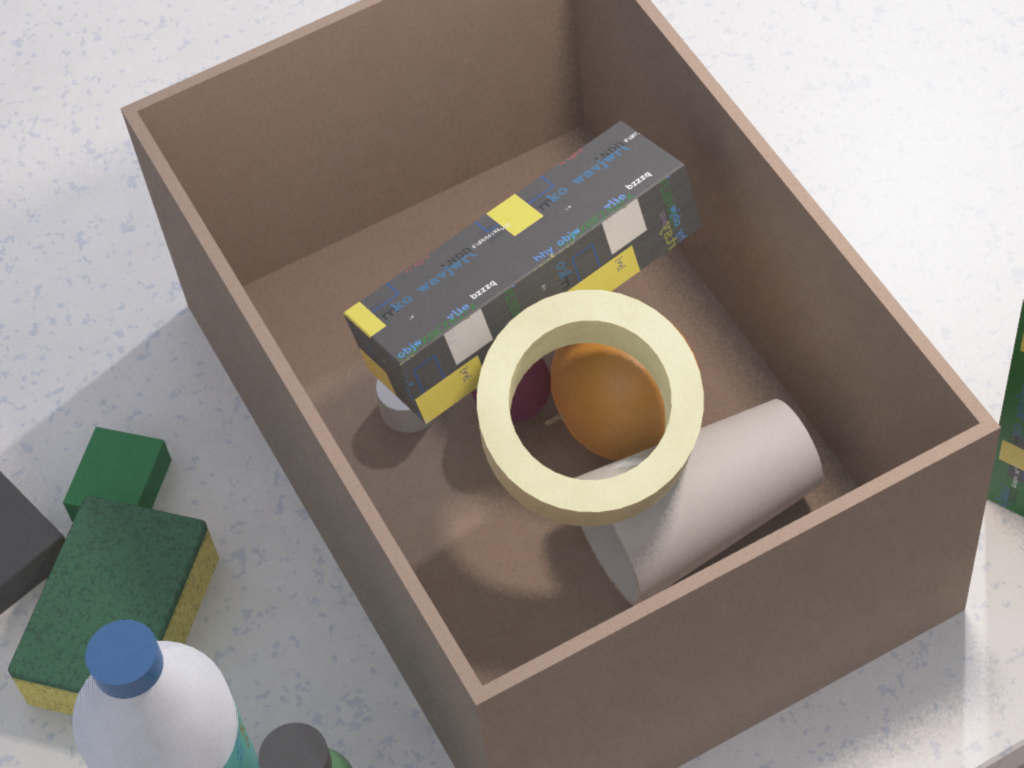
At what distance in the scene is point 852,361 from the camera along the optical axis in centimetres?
107.6

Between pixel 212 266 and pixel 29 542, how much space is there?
0.195 metres

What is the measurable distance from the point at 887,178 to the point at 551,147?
0.194 metres

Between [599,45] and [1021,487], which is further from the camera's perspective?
[599,45]

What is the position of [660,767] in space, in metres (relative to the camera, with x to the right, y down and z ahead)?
(0.071, 0.183, 1.062)

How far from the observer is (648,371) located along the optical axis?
108.2 cm

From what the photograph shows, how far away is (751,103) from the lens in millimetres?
1301

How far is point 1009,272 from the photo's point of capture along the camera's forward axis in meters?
1.219

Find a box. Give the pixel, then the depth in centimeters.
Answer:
[523, 265], 105.5 centimeters

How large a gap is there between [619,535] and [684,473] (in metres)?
0.047

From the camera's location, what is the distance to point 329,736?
1097 mm

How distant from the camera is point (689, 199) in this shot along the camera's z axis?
1.088 metres

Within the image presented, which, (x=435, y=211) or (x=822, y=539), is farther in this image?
(x=435, y=211)

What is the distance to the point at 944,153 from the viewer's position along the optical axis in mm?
1269

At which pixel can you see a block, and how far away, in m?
(119, 470), 1.169 m

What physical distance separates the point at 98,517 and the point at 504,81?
0.329 meters

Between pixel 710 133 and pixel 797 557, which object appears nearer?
pixel 797 557

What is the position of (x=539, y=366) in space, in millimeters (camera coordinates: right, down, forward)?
(14, -9, 1163)

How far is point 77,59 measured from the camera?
136.2 centimetres
